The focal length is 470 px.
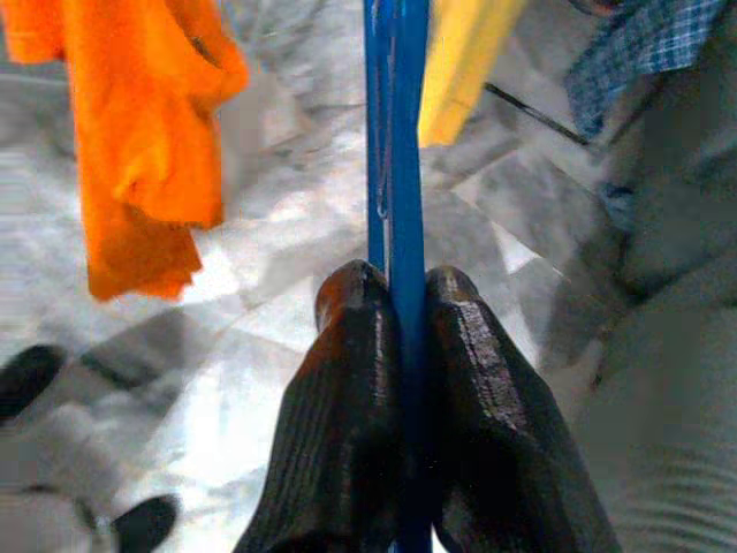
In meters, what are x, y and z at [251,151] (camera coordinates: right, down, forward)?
(-0.241, -0.249, 0.974)

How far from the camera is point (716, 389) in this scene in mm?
578

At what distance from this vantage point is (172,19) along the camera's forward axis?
0.285 metres

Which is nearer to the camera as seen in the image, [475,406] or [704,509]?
[475,406]

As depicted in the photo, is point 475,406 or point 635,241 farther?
point 635,241

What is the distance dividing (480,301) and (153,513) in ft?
2.415

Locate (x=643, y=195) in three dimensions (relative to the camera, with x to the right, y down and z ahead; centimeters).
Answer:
(60.2, -16.6, 101.8)

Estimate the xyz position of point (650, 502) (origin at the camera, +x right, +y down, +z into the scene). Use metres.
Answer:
(0.342, 0.280, 0.565)

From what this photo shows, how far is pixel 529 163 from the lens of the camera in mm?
1158

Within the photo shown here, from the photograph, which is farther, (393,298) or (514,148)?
(514,148)

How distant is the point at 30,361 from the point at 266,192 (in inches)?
19.08

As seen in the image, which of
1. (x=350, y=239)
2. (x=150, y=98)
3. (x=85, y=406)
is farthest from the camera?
(x=350, y=239)

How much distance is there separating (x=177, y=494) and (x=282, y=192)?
0.565 meters

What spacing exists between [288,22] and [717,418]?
1.171m

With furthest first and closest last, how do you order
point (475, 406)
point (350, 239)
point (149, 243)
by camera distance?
point (350, 239), point (149, 243), point (475, 406)

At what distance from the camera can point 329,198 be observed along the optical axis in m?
0.972

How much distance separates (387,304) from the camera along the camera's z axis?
7.4 centimetres

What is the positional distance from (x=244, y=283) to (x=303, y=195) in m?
0.227

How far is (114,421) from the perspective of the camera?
28.07 inches

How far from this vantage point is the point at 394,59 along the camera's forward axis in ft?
0.260

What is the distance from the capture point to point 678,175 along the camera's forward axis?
92.7 centimetres

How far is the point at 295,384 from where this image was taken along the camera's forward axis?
64 millimetres
